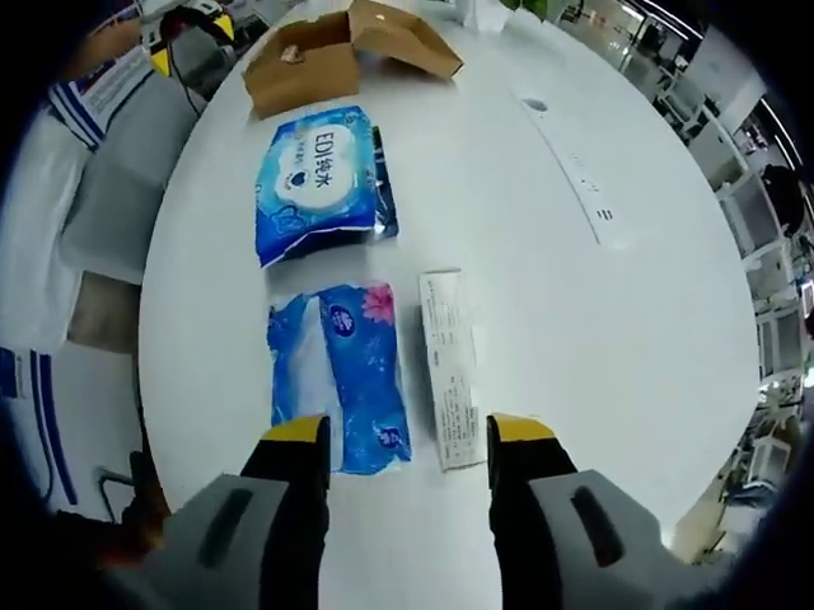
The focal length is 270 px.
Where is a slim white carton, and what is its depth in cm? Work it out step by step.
Position in the image: (449, 366)
Opposite edges: (428, 372), (474, 366)
Size in the image = √((474 − 428)² + (372 − 366)²) = 46 px
Physical size ≈ 2.6 cm
Depth = focal length × physical size / size in the image = 270 × 2.6 / 46 = 15.3 cm
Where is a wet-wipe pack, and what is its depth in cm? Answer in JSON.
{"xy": [321, 182], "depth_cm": 20.4}
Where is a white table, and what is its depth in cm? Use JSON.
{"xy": [534, 292], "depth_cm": 22.3}
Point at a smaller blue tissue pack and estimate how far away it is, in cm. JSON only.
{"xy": [341, 375], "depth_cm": 15.2}
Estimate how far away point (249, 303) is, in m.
0.22
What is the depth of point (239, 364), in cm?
20.8
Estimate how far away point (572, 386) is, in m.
0.20
